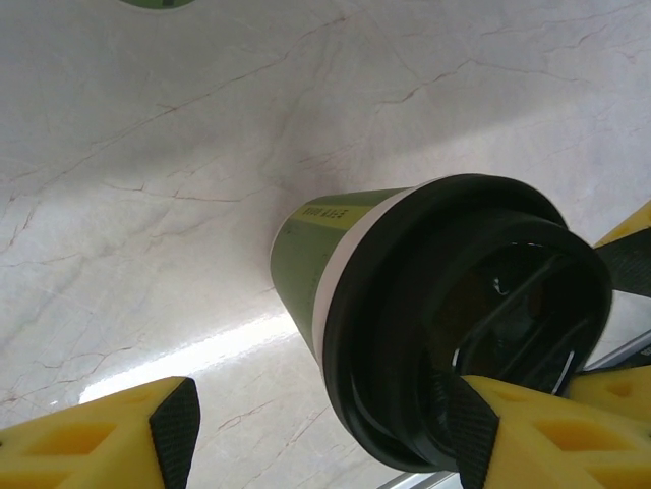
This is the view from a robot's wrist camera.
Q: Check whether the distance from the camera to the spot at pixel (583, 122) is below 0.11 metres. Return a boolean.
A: False
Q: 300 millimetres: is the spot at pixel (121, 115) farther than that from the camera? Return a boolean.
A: False
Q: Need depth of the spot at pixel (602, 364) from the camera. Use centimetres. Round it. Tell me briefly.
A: Measured from the camera, the spot at pixel (602, 364) is 33 centimetres away.
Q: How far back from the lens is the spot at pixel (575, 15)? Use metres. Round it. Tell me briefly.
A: From the lens, the spot at pixel (575, 15) is about 0.26 metres away.
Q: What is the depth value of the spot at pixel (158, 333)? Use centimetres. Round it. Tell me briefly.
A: Looking through the camera, the spot at pixel (158, 333) is about 19 centimetres away.
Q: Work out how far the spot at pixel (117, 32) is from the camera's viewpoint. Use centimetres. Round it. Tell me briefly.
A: Relative to the camera, the spot at pixel (117, 32) sits at a depth of 17 centimetres.
